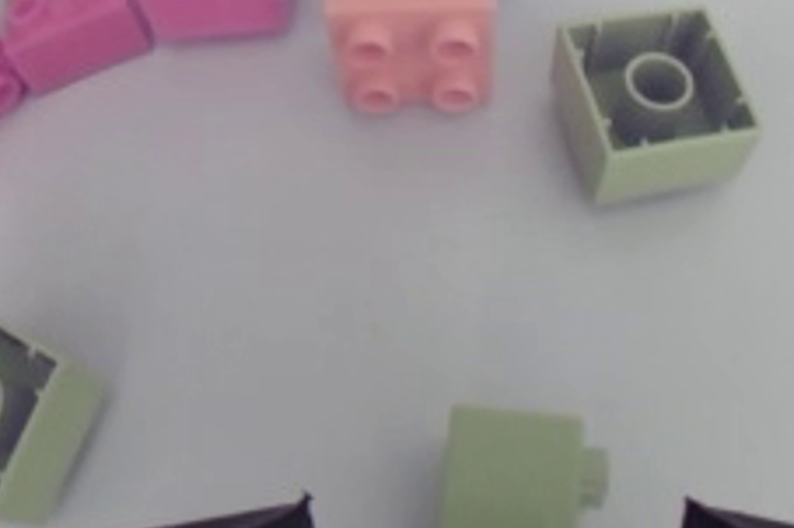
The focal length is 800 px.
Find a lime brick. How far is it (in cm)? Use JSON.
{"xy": [526, 480], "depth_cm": 11.1}
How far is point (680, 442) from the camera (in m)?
0.142
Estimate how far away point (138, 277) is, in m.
0.149
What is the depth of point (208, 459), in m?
0.138
